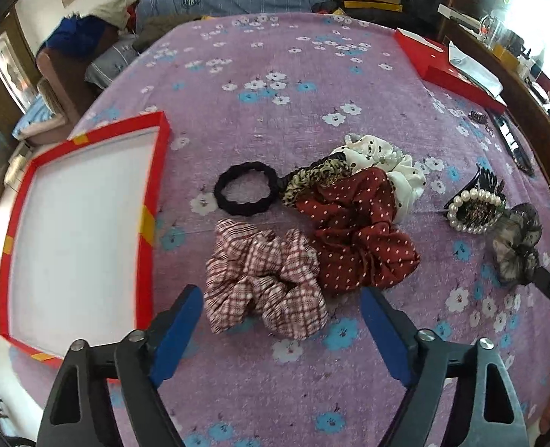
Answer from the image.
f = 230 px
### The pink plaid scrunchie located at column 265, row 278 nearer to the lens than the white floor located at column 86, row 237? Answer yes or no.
Yes

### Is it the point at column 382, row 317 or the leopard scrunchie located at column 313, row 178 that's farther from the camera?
The leopard scrunchie located at column 313, row 178

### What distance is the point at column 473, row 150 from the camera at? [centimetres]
Roughly 23.0 centimetres

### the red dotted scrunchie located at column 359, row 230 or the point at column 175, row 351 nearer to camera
The point at column 175, row 351

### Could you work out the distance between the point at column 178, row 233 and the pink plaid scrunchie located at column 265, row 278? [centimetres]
Roughly 9.3 centimetres

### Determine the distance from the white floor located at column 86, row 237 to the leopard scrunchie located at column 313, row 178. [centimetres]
Roughly 22.6 centimetres

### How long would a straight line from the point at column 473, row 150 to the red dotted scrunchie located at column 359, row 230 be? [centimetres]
Roughly 26.4 centimetres

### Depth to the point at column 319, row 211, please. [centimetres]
Roughly 15.8 centimetres

